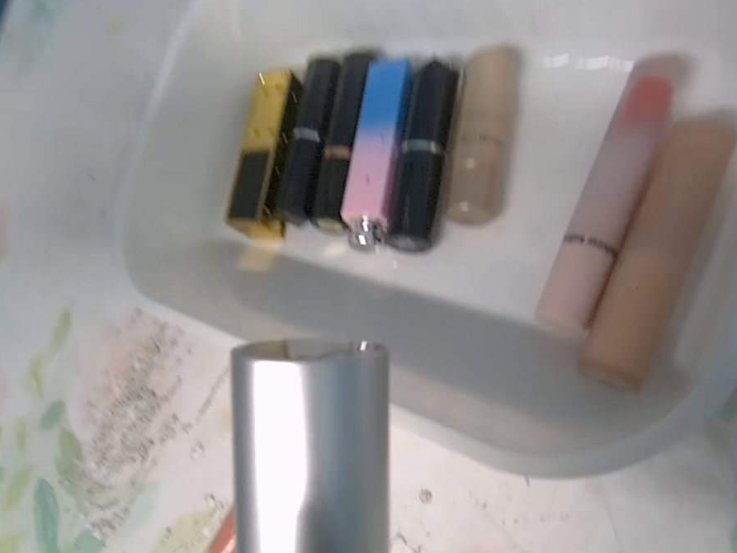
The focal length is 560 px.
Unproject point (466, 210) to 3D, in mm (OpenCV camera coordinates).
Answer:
(40, -24, 245)

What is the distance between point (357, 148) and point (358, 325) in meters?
0.077

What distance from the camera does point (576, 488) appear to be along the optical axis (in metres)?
0.208

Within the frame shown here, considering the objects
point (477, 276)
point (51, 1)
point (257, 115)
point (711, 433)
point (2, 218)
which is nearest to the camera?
point (711, 433)

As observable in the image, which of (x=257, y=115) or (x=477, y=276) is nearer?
(x=477, y=276)

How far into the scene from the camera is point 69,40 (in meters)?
0.470

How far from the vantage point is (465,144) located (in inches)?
9.75

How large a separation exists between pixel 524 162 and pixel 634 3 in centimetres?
6.2

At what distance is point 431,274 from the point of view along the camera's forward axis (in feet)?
0.842

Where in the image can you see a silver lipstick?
(309,476)

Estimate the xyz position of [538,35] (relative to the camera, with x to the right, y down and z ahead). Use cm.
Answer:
(6.8, -9.1, 25.4)

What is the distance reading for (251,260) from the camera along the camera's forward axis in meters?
0.306

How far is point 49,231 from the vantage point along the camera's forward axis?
1.337ft

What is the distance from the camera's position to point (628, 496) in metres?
0.201

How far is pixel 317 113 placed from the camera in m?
0.285

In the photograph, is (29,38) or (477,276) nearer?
(477,276)

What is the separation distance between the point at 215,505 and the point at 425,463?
0.375 ft

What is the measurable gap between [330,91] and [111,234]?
0.189 meters
